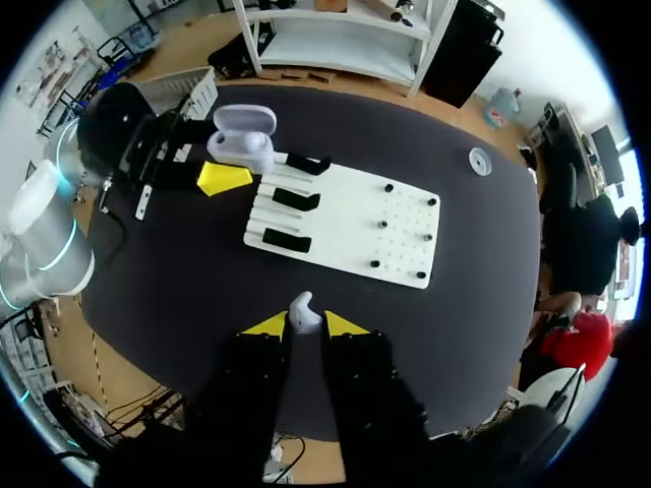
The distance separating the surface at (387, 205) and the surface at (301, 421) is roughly 40 centimetres.
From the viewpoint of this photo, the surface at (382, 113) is 35 centimetres away.
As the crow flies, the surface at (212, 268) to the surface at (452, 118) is 178 centimetres.
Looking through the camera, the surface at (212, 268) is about 31 centimetres away.
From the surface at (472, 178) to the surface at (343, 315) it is 36 centimetres.
